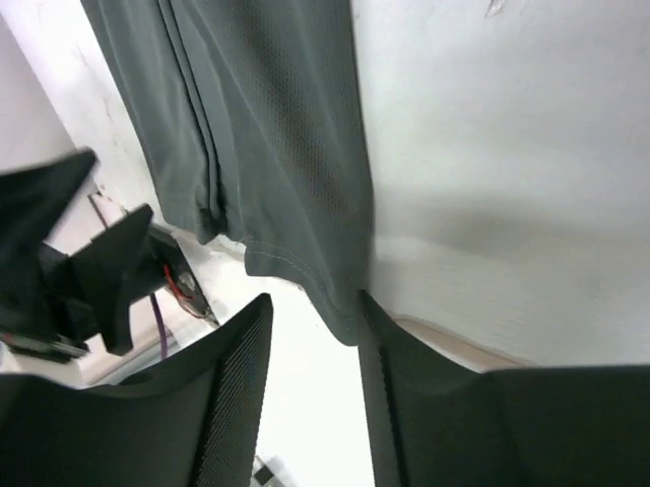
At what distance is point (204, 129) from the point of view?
21.2 cm

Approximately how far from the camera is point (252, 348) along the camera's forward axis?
0.348ft

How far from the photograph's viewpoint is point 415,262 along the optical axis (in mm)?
148

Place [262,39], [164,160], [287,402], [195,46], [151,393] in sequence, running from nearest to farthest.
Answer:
[151,393] < [262,39] < [195,46] < [164,160] < [287,402]

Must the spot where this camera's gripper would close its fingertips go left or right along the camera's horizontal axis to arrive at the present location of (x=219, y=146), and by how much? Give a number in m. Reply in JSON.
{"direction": "left", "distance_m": 0.052}

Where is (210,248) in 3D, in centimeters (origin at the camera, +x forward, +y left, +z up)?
(31.4, 9.1, -0.1)

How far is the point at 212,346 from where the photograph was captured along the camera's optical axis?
3.68 inches

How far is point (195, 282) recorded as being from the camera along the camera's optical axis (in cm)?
40.1

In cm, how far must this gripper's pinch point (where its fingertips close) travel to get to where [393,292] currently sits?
3.8

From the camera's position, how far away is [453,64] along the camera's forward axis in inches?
3.91

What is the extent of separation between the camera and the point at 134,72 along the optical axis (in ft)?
0.793

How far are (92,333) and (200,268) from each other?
3.93 inches

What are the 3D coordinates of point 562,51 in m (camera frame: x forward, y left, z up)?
(0.081, -0.048, 0.040)

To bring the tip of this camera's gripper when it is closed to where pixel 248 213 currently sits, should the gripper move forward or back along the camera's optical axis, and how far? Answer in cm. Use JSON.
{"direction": "forward", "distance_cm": 4.8}

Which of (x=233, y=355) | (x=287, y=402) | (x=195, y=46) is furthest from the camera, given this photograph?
(x=287, y=402)

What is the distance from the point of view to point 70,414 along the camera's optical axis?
3.9 cm

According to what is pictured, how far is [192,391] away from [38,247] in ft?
0.785

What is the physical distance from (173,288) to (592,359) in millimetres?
419

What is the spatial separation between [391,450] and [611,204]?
7.2 centimetres

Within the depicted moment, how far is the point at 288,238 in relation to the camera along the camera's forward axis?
188mm

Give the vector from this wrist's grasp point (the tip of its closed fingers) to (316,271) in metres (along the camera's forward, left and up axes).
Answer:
(0.032, 0.000, 0.008)

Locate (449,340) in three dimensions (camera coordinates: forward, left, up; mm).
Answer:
(155, -48, -36)

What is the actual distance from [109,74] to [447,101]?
0.965 feet

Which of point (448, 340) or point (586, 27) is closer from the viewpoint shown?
point (586, 27)

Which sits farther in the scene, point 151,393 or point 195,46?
point 195,46

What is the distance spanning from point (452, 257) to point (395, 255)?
0.086ft

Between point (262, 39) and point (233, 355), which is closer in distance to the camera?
point (233, 355)
